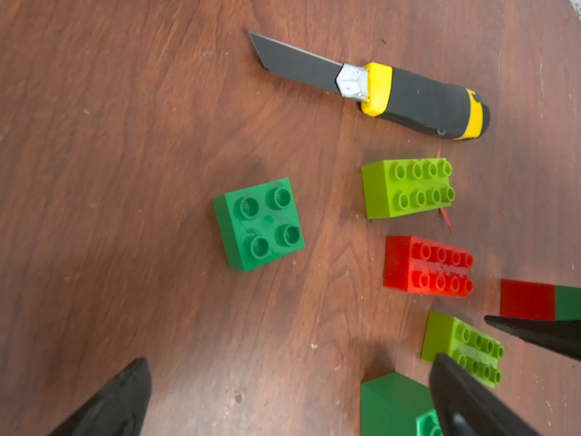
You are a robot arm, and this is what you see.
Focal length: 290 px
Q: Suppose the lego at (258, 220) leans over sideways onto the small green brick at (405, 184). Which side of the lego at (258, 220) should be propped, right or left, camera's view? Format: JSON
A: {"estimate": "right"}
Q: If the small green brick at (405, 184) drifted to the right in the image and the lego at (258, 220) didn't move, would the two get closer horizontally? Format: JSON
A: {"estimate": "no"}
